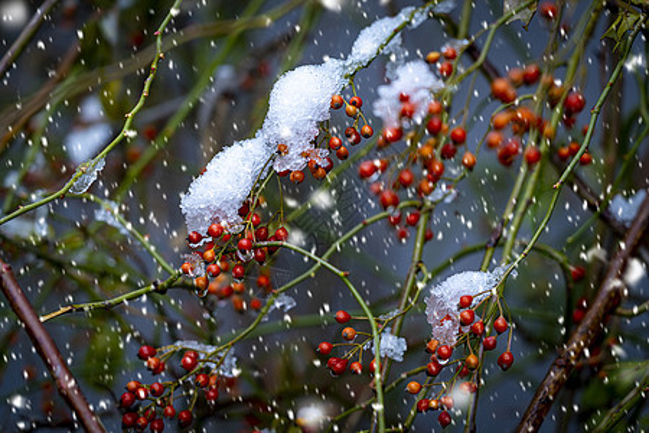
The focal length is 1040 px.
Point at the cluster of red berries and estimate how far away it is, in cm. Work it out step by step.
Location: (234, 259)
Edge pixels: (204, 295), (268, 222)
Size in the image = sqrt((268 - 204)**2 + (295 - 222)**2) = 97 px
True size ~ 4.2 cm
Depth = focal length * true size / size in the image = 1040 * 4.2 / 97 = 45.0 cm
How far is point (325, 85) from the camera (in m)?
0.443
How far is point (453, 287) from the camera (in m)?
0.446
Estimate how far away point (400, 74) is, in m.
0.530
